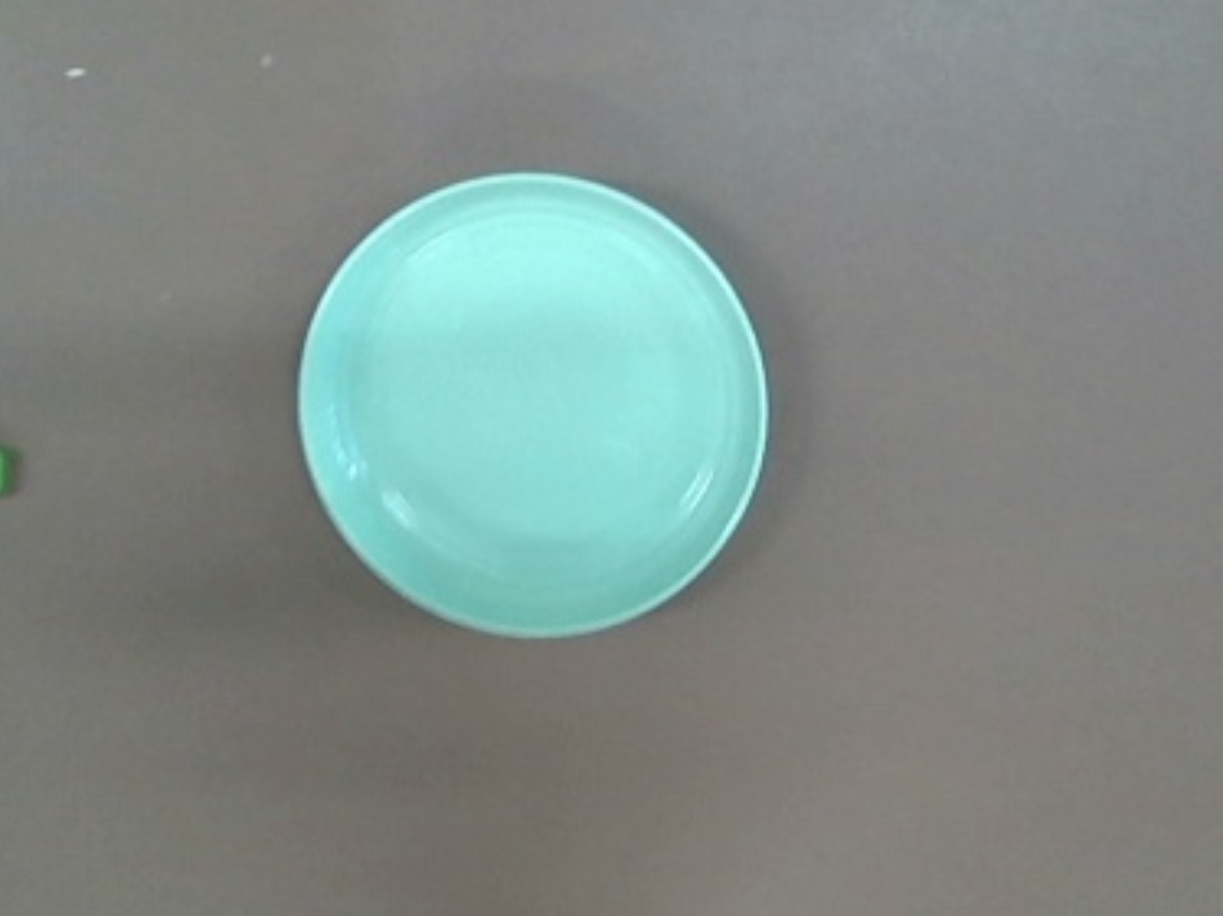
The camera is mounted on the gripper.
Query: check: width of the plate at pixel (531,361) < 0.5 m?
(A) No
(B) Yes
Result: B
